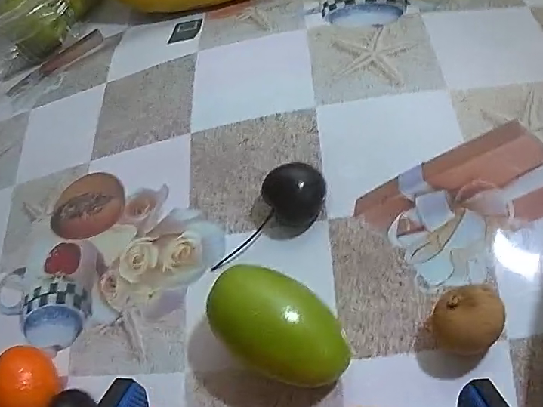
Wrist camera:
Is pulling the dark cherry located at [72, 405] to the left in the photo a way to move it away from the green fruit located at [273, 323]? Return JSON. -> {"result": "yes"}
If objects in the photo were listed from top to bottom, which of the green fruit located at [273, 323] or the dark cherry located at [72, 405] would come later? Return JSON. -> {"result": "the dark cherry"}
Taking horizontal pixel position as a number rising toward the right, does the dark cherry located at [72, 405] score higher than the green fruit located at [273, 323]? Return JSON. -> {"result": "no"}
